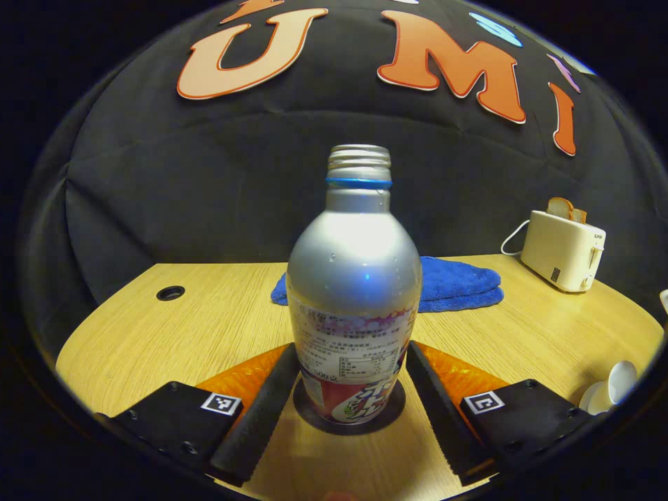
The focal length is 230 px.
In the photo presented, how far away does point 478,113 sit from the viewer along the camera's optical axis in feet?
1.00

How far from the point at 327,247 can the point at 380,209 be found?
2.5cm

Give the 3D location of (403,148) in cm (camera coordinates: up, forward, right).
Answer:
(20.4, 33.9, 11.8)

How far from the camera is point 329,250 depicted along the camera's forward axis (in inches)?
2.89

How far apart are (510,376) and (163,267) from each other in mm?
567

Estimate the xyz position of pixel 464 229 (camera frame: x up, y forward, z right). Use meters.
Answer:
(0.054, 0.440, 0.294)

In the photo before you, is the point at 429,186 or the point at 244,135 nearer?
the point at 244,135

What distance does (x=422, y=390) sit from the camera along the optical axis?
9.3 centimetres

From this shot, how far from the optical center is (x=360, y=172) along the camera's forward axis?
0.07m

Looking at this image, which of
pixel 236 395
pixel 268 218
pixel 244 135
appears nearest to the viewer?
pixel 236 395

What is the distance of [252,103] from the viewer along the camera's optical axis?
273 millimetres

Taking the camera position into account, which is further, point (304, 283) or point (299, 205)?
point (299, 205)

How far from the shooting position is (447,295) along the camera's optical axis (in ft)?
0.84

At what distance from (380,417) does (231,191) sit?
0.40 meters

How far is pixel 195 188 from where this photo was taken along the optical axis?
0.33 m

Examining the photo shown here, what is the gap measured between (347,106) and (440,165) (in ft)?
0.69

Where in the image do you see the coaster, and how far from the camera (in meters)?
(389, 416), 0.111 meters

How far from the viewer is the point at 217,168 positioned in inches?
12.66
